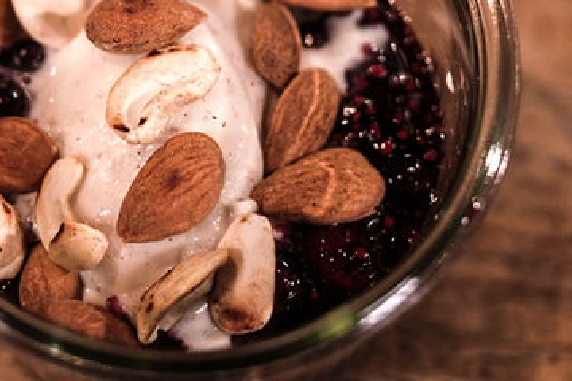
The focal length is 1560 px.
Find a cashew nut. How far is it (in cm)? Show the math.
Pixel: (245, 277)
Endpoints: (237, 332), (255, 213)
Size in pixels = sqrt((255 - 237)^2 + (332 - 213)^2) = 120 px
Physical size: about 2.0 cm
Depth = focal length * physical size / size in pixels = 1560 * 2.0 / 120 = 26.0 cm
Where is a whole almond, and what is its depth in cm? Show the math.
Pixel: (323, 189)
Endpoints: (251, 197), (383, 181)
Size in pixels = sqrt((383 - 251)^2 + (197 - 181)^2) = 133 px
Physical size: about 2.3 cm
Depth = focal length * physical size / size in pixels = 1560 * 2.3 / 133 = 27.0 cm
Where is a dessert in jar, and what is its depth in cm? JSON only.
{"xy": [186, 126], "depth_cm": 27.5}
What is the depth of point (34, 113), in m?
0.285
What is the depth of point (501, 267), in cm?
33.1
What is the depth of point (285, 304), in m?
0.271
